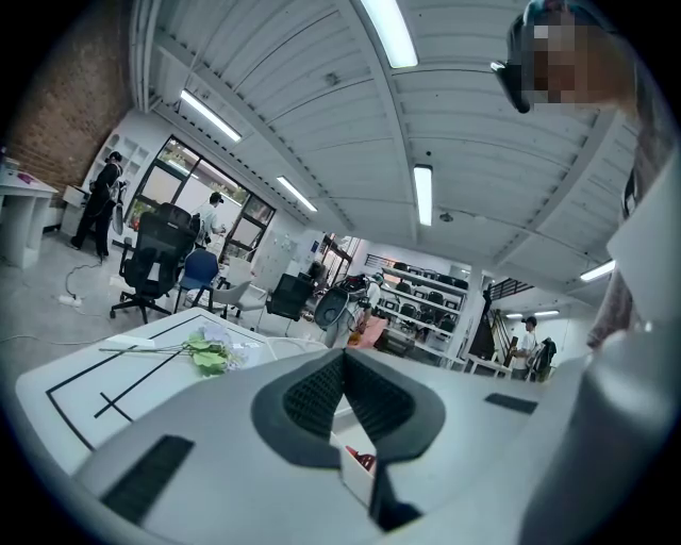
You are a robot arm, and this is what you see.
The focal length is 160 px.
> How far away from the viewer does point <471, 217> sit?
212 centimeters
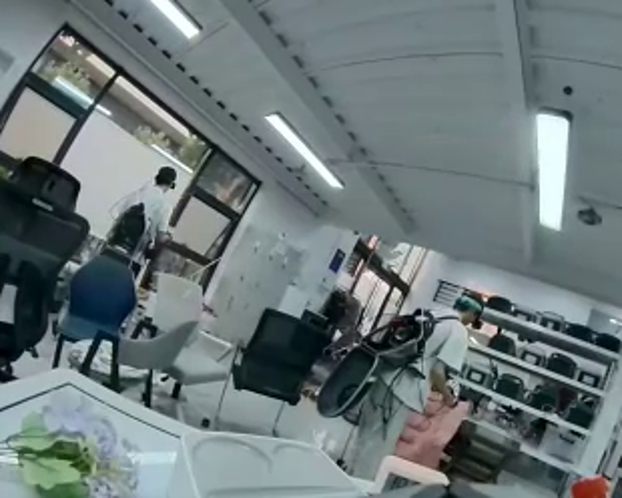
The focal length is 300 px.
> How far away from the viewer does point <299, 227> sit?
516 centimeters
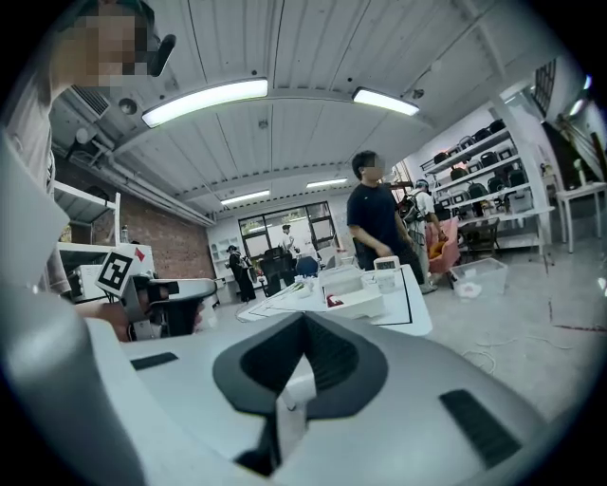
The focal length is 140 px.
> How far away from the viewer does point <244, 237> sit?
435 centimeters
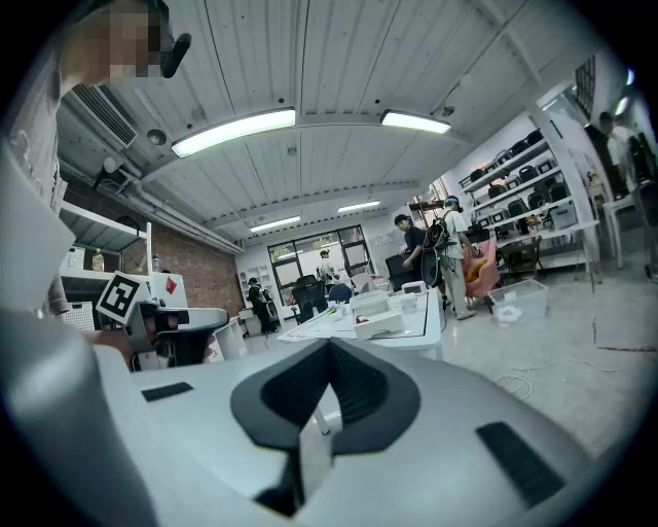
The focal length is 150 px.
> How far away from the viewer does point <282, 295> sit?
438 centimeters
